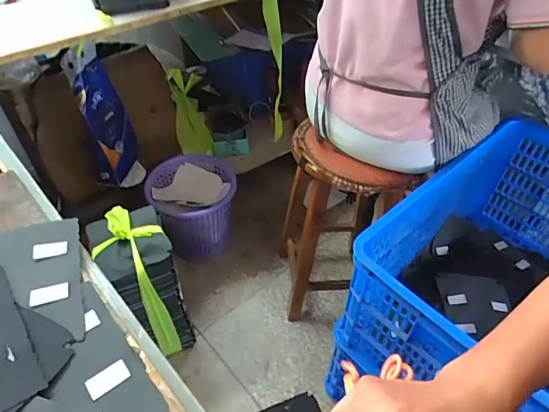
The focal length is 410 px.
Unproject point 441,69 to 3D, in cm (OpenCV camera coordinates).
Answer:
(27.2, -22.2, 67.3)

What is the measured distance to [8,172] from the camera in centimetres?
61.5

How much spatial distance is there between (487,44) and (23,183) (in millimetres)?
764

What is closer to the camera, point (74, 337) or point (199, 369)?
point (74, 337)

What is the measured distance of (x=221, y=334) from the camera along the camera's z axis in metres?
1.28

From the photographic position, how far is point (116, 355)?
402mm

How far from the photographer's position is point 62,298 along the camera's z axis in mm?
445

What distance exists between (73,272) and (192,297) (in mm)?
1007

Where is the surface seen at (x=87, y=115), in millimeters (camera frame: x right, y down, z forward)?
(-566, -276, 1254)

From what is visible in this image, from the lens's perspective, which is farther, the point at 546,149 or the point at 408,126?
the point at 546,149

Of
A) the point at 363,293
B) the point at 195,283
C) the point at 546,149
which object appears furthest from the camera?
the point at 195,283

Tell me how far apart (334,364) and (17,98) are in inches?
54.06

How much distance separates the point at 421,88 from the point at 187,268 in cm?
103.3

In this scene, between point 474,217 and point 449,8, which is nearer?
point 449,8

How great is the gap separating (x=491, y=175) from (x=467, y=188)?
6.2 centimetres

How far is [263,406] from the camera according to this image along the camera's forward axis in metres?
1.12

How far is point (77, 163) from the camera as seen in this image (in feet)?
5.11

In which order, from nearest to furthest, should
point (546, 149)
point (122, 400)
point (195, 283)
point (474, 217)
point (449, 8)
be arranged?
point (122, 400) → point (449, 8) → point (546, 149) → point (474, 217) → point (195, 283)

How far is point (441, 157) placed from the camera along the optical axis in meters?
0.82

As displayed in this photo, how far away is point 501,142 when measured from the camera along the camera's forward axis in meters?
0.92

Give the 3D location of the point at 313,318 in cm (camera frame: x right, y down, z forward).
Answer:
(12.5, 35.5, 130.9)

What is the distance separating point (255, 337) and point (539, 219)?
33.12 inches

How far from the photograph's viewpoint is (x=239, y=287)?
1388mm
